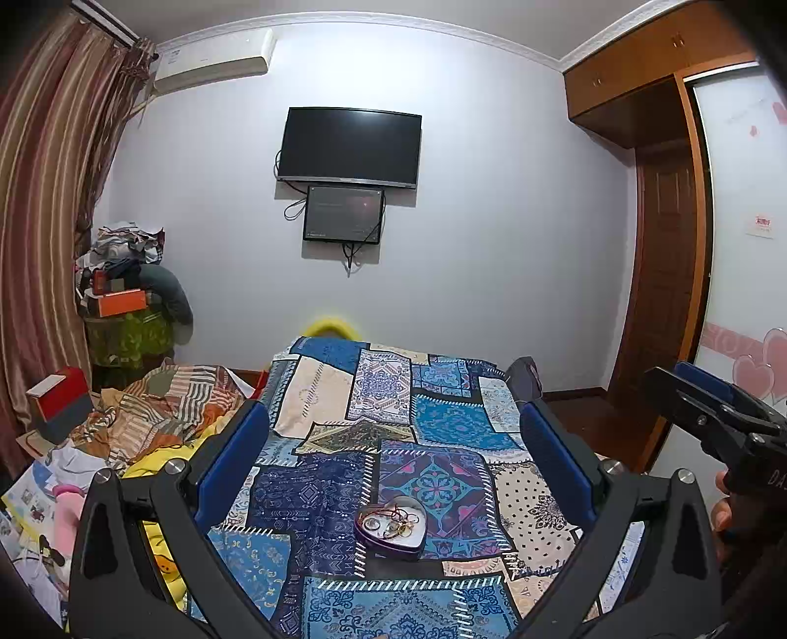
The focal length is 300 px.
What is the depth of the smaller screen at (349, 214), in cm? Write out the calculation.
Real size ≈ 38.8 cm
Edges: (305, 212), (381, 217)
Size in the image = √((381 - 305)² + (217 - 212)²) = 76 px
Depth = focal length × real size / size in the image = 300 × 38.8 / 76 = 153.2 cm
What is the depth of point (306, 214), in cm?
143.7
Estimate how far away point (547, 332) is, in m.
1.841
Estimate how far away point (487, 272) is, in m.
1.695
